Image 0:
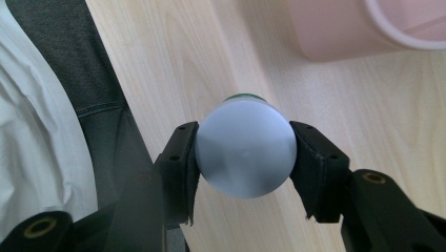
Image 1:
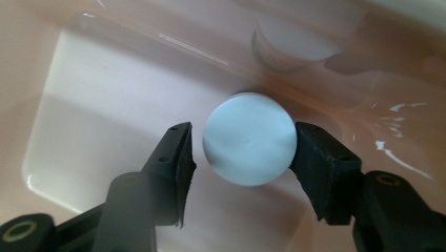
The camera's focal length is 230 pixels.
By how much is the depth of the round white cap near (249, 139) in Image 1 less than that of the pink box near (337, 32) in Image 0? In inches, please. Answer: 0.9
